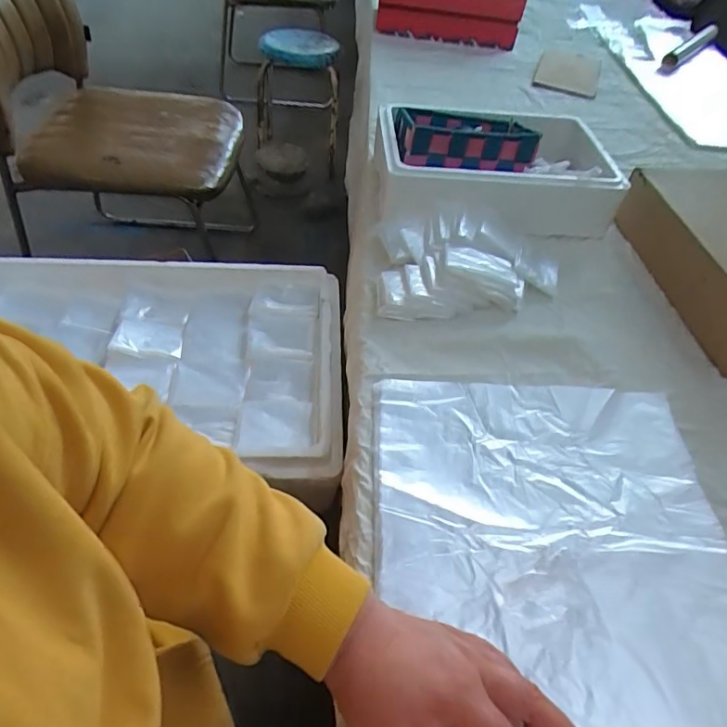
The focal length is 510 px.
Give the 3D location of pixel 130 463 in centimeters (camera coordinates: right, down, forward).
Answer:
(-14.9, 6.4, 32.9)

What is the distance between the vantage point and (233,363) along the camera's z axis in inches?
25.15

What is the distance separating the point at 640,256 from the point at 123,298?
2.332 ft

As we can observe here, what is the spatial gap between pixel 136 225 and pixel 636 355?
1.384 metres

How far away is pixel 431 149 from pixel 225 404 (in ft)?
1.445

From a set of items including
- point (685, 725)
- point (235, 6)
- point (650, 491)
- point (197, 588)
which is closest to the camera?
point (197, 588)

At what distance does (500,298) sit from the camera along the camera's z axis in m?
0.606

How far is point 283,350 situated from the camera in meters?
0.650

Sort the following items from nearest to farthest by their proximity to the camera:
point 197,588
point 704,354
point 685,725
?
point 197,588
point 685,725
point 704,354

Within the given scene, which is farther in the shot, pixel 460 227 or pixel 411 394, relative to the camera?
pixel 460 227

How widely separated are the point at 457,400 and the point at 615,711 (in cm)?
27.4

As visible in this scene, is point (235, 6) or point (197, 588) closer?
point (197, 588)

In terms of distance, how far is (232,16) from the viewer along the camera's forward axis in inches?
80.54

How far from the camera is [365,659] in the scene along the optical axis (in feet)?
1.041

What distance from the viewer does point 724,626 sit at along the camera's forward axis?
0.399m

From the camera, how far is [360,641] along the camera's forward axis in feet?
1.065

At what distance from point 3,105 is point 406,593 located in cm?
106.8

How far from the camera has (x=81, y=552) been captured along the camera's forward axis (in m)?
0.245

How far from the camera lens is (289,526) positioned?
348 millimetres

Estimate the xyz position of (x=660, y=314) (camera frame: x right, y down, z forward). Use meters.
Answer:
(0.358, -0.059, 0.620)

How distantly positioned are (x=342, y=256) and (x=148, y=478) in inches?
51.01

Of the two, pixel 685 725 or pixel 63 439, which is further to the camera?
pixel 685 725

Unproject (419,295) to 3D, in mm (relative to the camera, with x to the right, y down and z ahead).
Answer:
(65, -79, 593)
